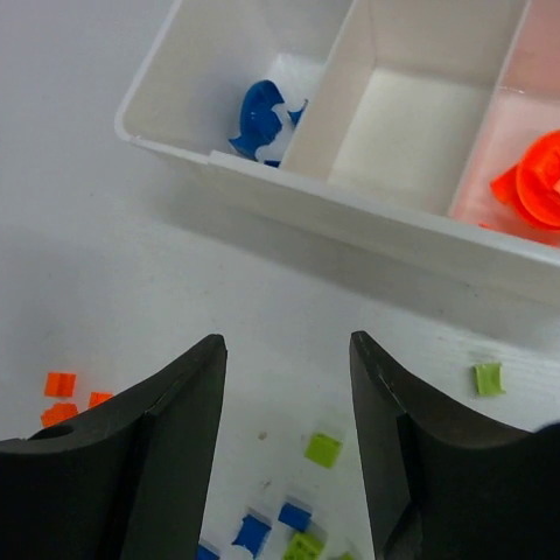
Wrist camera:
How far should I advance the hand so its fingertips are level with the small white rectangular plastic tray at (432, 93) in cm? 19.8 cm along the approach axis.
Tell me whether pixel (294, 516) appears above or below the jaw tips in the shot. In the shot, pixel (294, 516) is below the jaw tips.
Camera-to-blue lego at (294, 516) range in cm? Maybe 25.0 cm.
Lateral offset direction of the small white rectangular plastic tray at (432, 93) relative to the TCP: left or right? Right, no doubt.
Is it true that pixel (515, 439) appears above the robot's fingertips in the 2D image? No.
